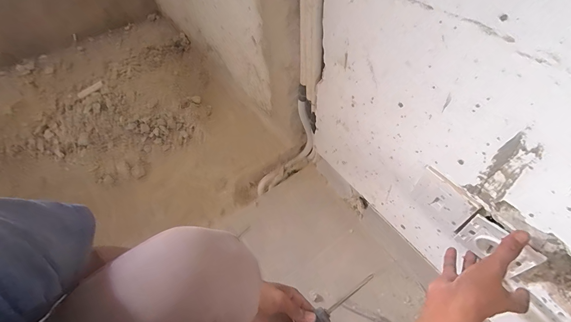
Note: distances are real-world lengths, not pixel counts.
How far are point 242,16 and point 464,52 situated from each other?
0.545m

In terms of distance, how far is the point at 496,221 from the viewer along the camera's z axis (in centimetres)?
37.4

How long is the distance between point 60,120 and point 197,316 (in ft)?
3.449

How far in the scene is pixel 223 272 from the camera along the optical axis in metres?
0.240

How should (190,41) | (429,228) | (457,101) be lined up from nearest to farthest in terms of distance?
(457,101) → (429,228) → (190,41)

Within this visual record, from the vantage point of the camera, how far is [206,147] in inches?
35.06

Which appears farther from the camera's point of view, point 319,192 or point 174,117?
point 174,117

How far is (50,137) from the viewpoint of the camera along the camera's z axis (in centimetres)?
91.9

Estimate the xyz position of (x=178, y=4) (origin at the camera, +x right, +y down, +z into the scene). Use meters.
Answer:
(-0.421, -0.612, 1.109)

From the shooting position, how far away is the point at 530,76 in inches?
10.39

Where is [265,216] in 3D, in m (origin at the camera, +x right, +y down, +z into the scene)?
(-0.053, 0.147, 0.752)

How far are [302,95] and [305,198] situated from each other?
0.275 metres

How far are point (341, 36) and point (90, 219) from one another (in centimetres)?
42.6

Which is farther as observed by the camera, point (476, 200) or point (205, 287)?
point (476, 200)

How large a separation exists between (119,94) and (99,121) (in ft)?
0.342

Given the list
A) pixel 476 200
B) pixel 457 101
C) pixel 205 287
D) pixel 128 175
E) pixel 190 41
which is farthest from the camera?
pixel 190 41

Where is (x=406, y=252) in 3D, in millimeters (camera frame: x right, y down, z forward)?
(284, 214, 662)

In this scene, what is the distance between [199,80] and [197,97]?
0.338ft

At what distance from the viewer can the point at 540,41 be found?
0.802 feet

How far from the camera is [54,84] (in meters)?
1.173

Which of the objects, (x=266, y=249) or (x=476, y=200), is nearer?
(x=476, y=200)

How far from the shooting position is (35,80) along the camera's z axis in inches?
45.99

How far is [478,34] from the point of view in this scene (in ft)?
0.927
